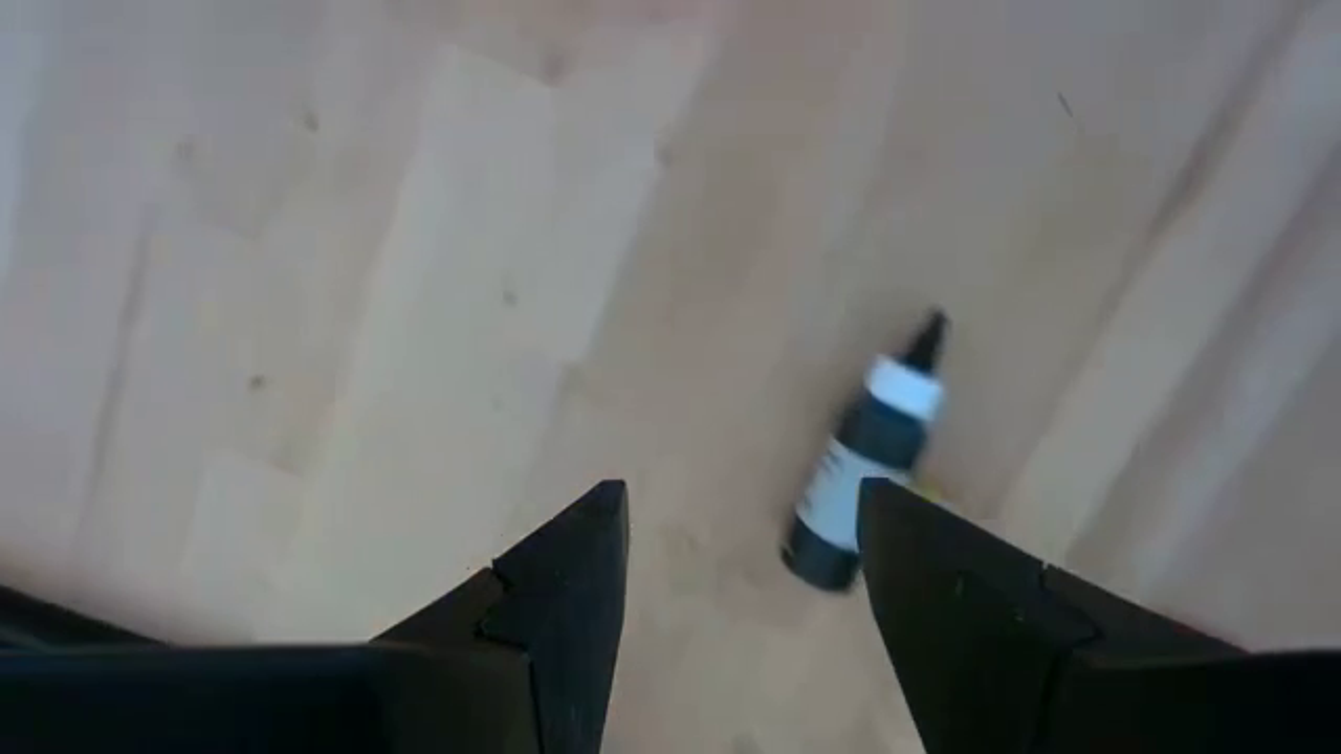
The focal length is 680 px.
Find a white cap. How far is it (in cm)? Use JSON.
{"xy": [910, 390], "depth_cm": 25.8}
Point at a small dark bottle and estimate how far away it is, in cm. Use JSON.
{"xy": [876, 442], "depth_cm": 26.2}
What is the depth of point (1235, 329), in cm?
27.6
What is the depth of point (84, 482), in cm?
30.9
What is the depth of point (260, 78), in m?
0.256
